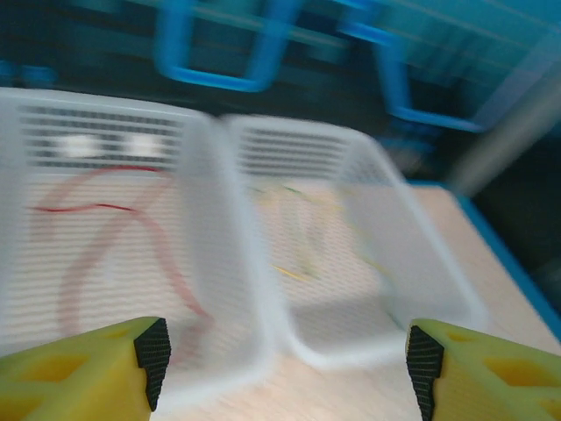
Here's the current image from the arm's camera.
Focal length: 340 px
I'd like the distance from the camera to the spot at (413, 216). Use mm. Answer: 484 mm, roughly.
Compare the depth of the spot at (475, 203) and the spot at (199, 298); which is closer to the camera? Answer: The spot at (199, 298) is closer.
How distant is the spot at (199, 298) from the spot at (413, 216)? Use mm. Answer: ~311 mm
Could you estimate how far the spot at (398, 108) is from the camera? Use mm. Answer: 571 mm from the camera.
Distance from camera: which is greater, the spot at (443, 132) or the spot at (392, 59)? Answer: I'd go with the spot at (443, 132).
